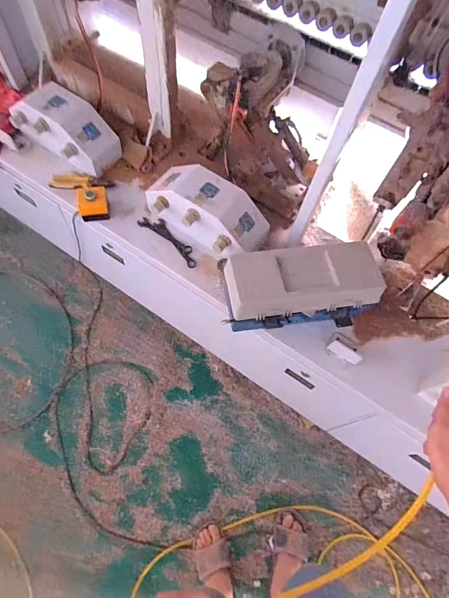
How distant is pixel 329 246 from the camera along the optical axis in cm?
103.9

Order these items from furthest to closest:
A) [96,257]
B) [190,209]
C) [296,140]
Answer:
1. [96,257]
2. [296,140]
3. [190,209]

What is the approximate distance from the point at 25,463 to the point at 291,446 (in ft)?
3.23

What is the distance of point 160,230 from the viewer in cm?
103.4

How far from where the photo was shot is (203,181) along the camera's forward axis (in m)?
0.94

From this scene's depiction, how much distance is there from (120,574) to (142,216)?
115.9 centimetres

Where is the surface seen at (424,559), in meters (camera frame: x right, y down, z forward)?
(0.676, 0.882, 1.193)

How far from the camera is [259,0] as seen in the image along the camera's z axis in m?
1.00

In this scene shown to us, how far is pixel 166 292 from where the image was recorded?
1.40 meters

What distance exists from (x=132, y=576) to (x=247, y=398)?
0.71 metres

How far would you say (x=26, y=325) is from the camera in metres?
1.45

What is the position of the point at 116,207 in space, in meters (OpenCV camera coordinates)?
(-0.322, -0.273, 1.066)

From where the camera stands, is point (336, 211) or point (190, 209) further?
point (336, 211)

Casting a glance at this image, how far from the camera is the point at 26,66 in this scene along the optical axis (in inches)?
48.19

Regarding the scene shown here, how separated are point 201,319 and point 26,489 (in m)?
0.87

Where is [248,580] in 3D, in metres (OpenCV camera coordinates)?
(0.079, 0.923, 1.134)

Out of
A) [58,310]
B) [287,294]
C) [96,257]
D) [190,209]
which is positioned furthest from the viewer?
[58,310]

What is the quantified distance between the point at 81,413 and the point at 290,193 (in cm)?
108.4

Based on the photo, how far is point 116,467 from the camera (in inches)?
49.73

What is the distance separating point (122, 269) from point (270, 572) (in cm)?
118.5

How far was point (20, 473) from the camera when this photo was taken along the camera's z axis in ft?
4.05

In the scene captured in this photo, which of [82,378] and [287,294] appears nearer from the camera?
[287,294]

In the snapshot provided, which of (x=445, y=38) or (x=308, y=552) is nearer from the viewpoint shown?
(x=445, y=38)
